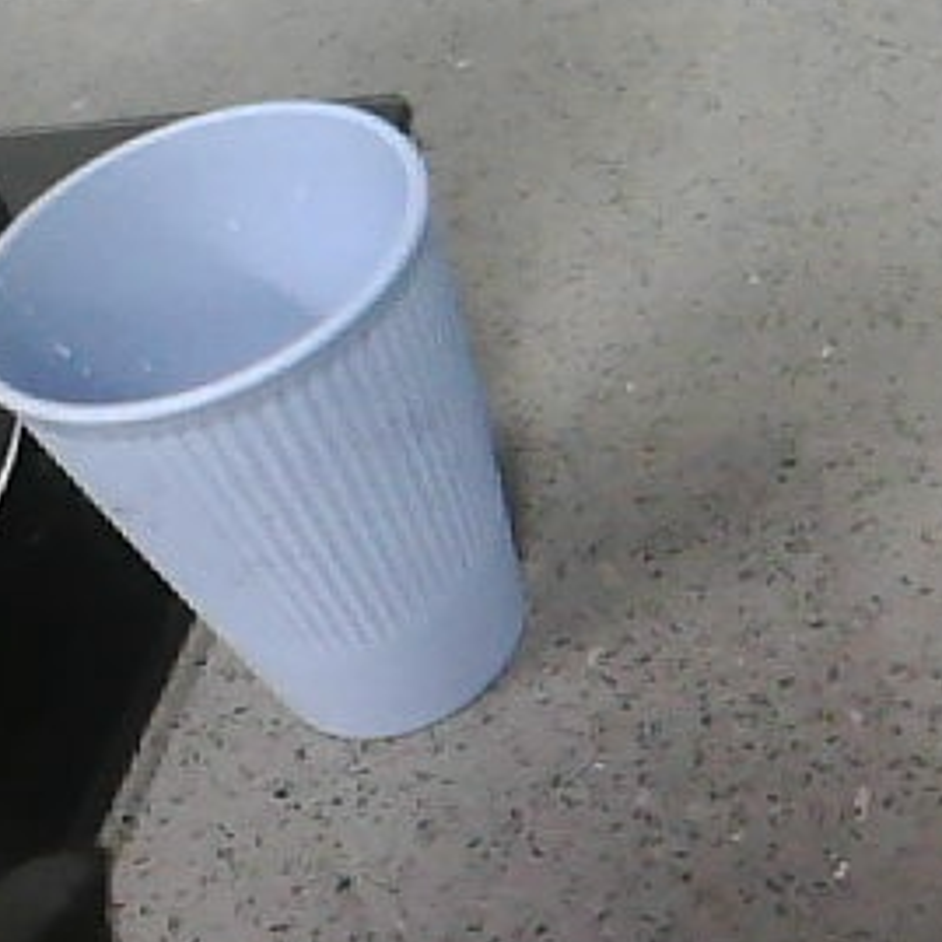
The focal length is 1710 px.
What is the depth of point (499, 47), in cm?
51.8
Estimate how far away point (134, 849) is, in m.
0.343
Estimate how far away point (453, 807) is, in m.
0.332
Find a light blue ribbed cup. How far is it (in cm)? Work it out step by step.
Pixel: (222, 327)
Edge pixels: (96, 162), (524, 606)
Size in the image = sqrt((524 - 96)^2 + (606 - 162)^2) = 617 px
True size: about 11.7 cm
Depth = focal length * true size / size in the image = 1710 * 11.7 / 617 = 32.4 cm
